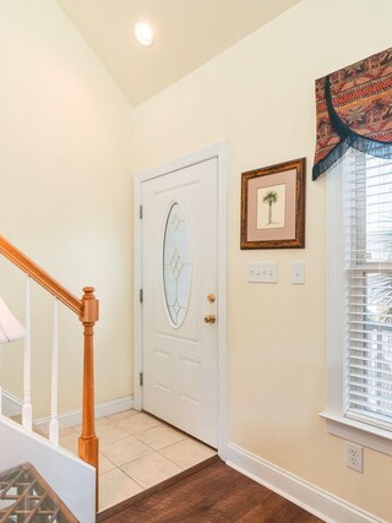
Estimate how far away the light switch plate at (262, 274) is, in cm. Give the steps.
Opposite edges: (246, 272), (278, 272)
True size ≈ 18.8 cm
Apparent size = 278 - 246 = 32 px
Focal length ≈ 340 px
Depth = focal length × true size / apparent size = 340 × 18.8 / 32 = 199.8 cm
